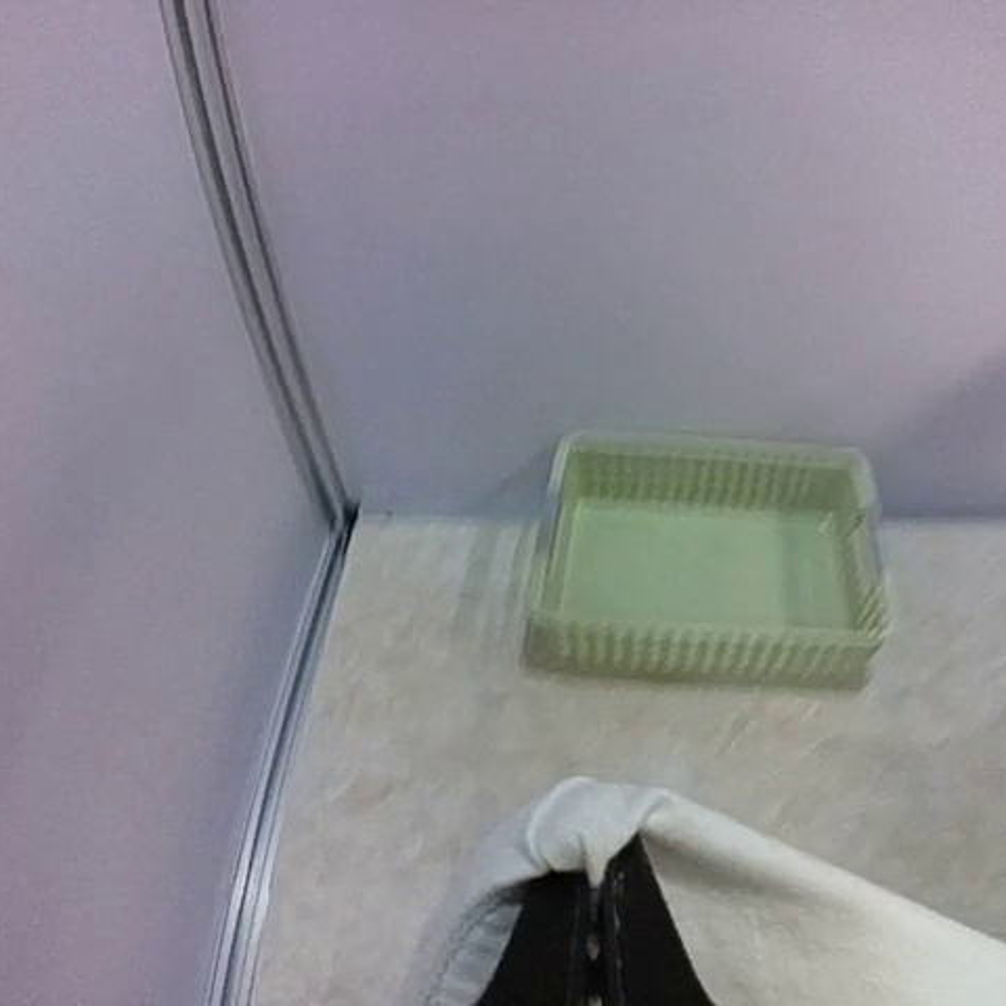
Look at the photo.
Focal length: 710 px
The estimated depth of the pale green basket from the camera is 67.5 cm.
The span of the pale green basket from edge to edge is 29.5 cm.
